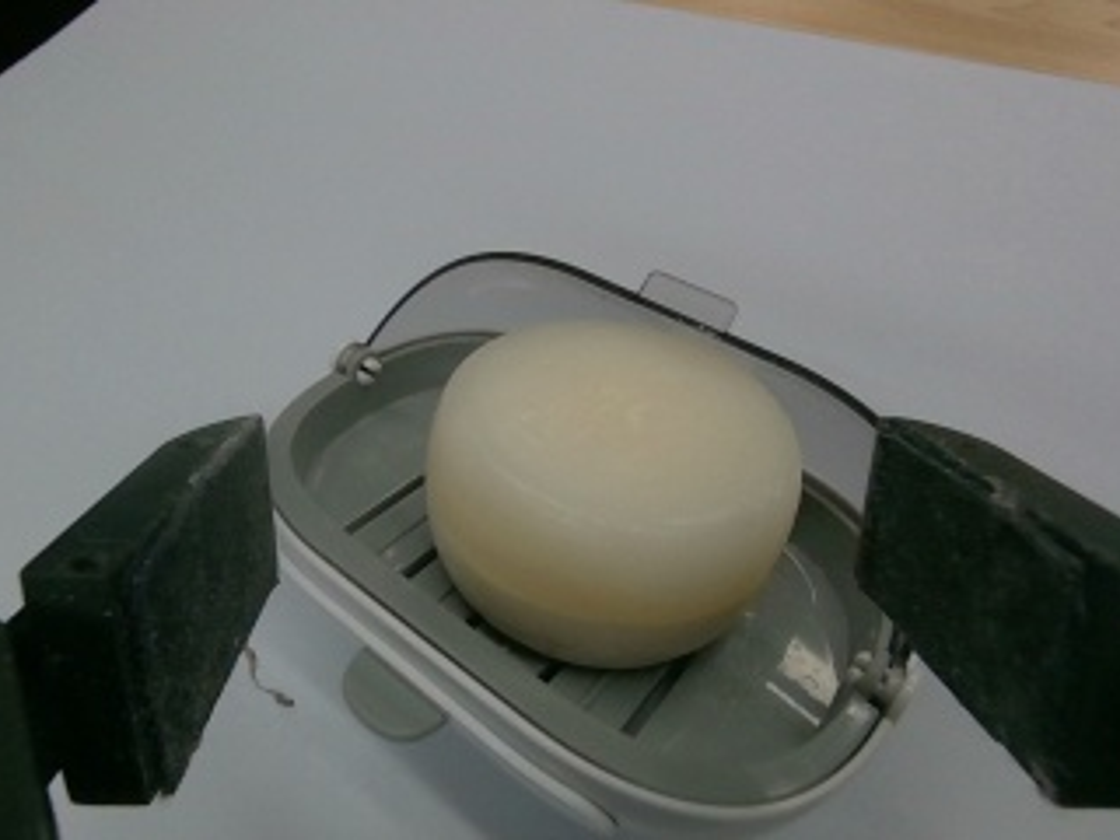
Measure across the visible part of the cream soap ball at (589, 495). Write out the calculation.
Physical span ≈ 6.3 cm
Opposite edges: (428, 495), (799, 495)
Apparent span = 799 - 428 = 371 px
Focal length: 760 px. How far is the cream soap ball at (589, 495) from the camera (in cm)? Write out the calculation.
Depth = focal length * physical span / apparent span = 760 * 6.3 / 371 = 12.9 cm
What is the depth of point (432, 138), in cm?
29.4
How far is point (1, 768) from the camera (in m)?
0.051
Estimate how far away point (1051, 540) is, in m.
0.069
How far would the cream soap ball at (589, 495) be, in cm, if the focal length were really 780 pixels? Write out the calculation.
Depth = focal length * physical span / apparent span = 780 * 6.3 / 371 = 13.2 cm
